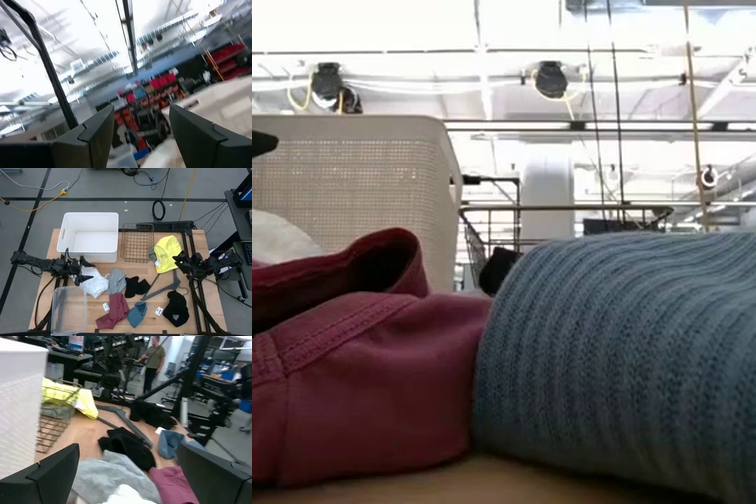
* **end effector to the white cloth at (126, 494) axial (centimetres):** 8.9
